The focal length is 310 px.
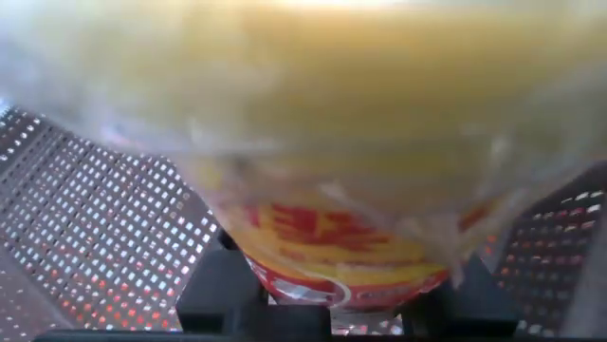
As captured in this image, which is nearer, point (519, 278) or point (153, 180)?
point (519, 278)

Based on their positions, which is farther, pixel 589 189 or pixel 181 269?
pixel 181 269

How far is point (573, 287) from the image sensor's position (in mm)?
169

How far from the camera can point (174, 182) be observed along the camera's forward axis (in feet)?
0.972

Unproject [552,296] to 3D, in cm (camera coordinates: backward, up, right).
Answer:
(-17.5, -6.9, 14.2)

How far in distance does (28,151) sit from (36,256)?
114 millimetres

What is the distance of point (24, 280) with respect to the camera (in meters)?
0.293

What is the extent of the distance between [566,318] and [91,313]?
355 millimetres

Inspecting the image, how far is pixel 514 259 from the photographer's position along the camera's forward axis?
0.692 feet

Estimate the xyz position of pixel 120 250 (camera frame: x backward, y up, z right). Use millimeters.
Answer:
(-288, -70, -171)

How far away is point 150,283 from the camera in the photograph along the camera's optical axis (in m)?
0.275

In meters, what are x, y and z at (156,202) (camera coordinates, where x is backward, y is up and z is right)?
(-0.292, -0.026, -0.139)

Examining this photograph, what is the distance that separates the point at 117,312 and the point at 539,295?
1.060ft

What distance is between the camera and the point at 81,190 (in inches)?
12.22

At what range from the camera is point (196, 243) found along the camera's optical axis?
27.5 centimetres

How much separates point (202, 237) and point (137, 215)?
0.233 ft

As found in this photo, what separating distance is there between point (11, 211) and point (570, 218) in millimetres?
486

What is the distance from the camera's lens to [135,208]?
29.4cm

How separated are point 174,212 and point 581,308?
29.6 cm

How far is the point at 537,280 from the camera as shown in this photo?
0.618 feet
